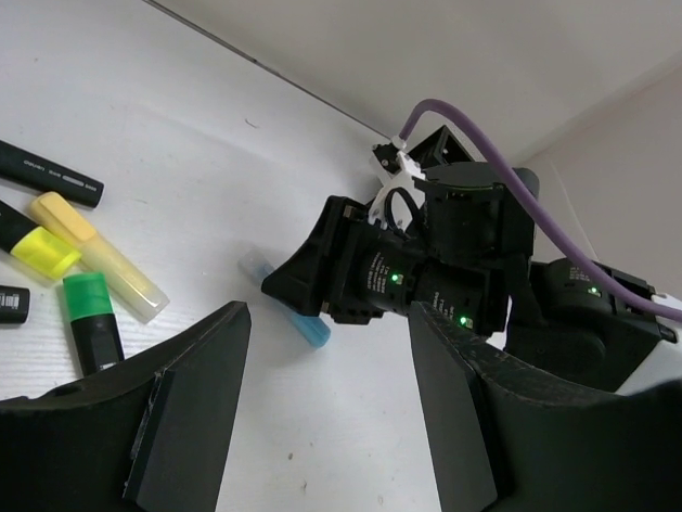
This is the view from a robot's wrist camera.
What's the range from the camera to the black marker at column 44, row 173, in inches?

Approximately 12.1 in.

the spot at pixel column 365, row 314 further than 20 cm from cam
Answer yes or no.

Yes.

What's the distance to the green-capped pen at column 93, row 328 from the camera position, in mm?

Approximately 280 mm.

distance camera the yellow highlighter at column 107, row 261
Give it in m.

Approximately 0.310 m.

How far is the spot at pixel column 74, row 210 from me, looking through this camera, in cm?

Approximately 30.6 cm.

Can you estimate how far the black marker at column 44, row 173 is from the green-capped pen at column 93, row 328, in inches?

Approximately 4.8 in.

